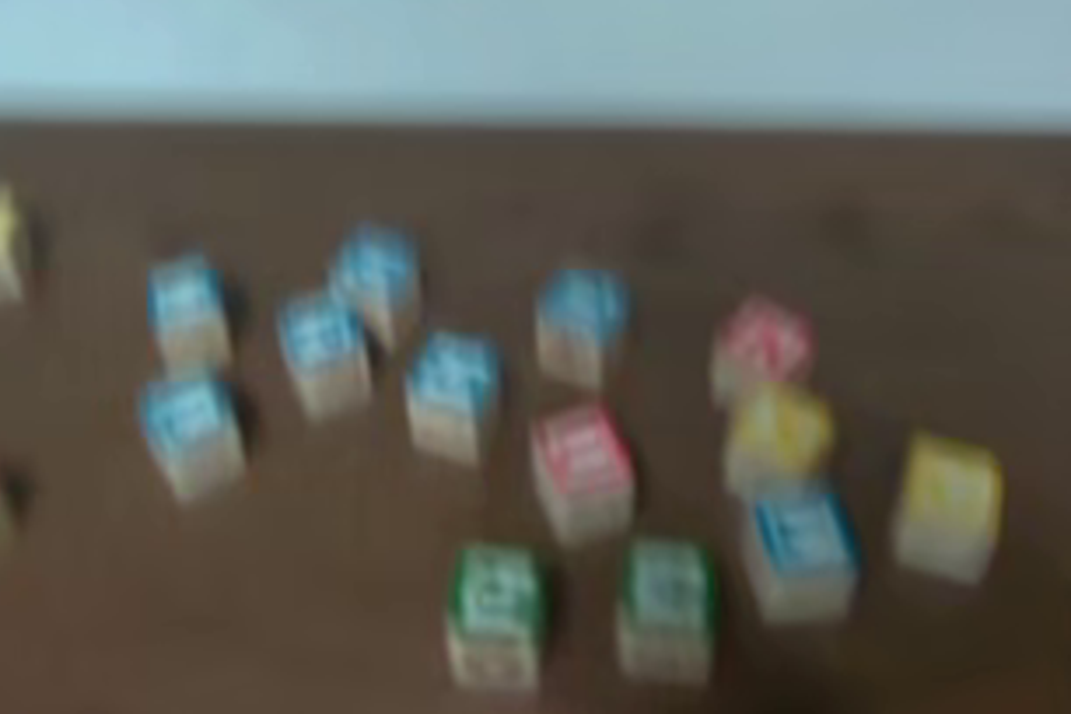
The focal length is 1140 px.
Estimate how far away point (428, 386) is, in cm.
45.9
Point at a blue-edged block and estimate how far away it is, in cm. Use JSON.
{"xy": [799, 519], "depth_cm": 40.6}
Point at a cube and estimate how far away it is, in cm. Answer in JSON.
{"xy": [953, 474], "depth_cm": 41.7}
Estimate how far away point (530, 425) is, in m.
0.480
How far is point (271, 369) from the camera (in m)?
0.508
